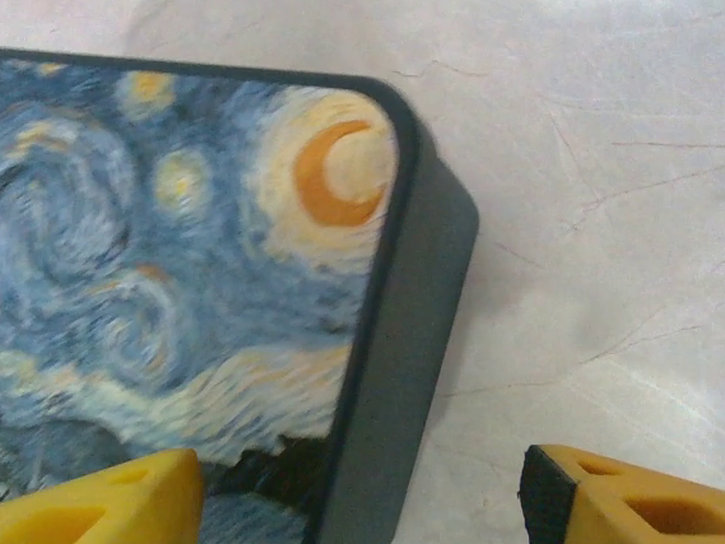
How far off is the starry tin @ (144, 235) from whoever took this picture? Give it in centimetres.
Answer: 10.9
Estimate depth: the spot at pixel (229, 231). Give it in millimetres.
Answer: 100
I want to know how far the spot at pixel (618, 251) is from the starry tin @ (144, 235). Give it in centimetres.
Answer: 12.3
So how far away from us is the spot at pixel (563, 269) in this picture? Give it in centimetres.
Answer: 14.5
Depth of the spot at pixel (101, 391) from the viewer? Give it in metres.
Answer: 0.109
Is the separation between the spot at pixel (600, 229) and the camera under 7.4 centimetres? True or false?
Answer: False
